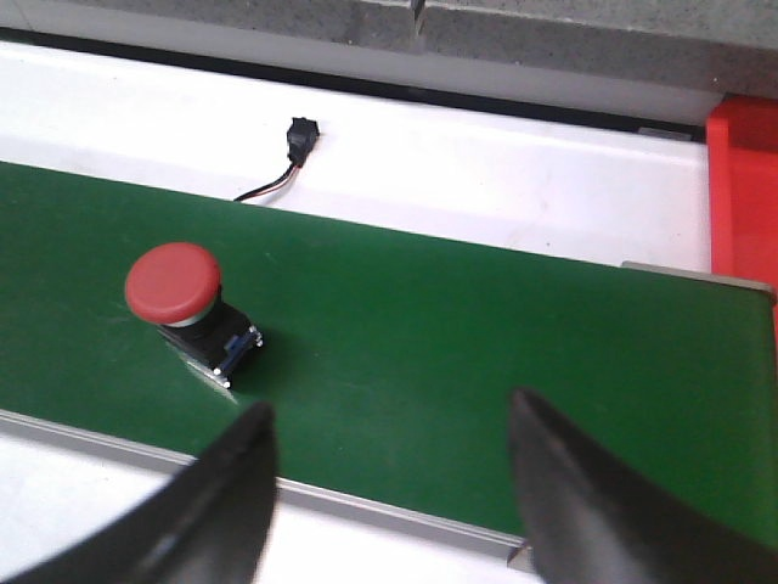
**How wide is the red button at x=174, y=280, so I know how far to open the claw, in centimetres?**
3.6 centimetres

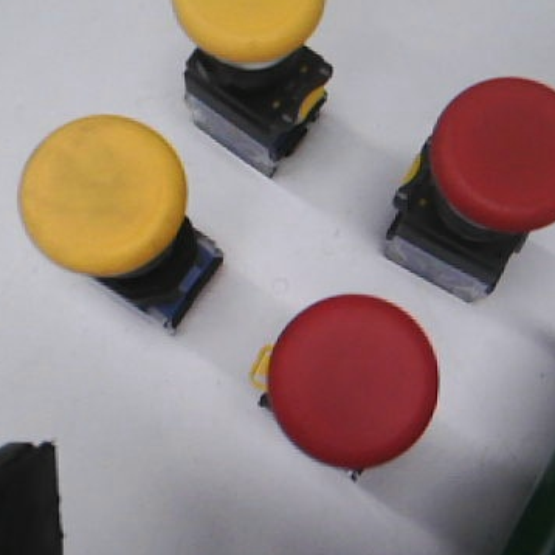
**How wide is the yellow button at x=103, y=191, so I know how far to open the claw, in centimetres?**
3.8 centimetres

